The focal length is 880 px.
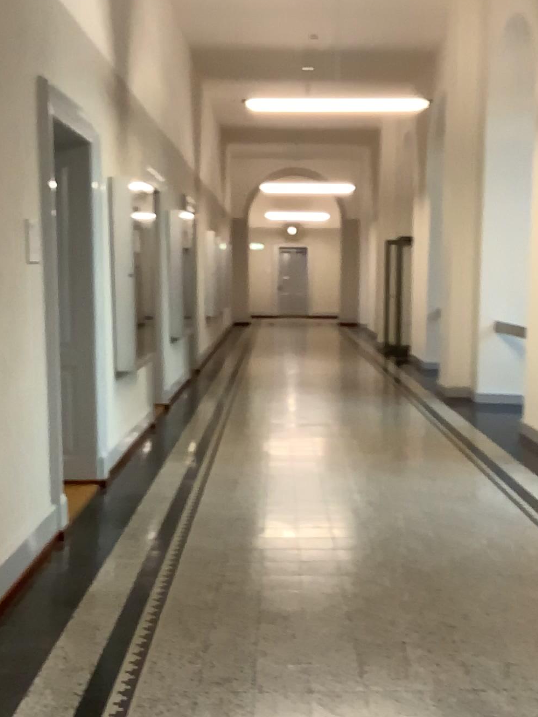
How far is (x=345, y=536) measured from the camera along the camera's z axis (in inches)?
192

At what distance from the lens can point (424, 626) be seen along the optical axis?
12.1 ft

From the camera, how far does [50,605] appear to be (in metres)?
3.92

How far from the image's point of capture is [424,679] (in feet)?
10.5

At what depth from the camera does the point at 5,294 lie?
4049 mm

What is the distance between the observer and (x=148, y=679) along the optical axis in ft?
10.6

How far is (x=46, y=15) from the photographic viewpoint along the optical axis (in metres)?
4.83

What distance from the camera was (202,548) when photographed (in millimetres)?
4703

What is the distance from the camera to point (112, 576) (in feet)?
14.0
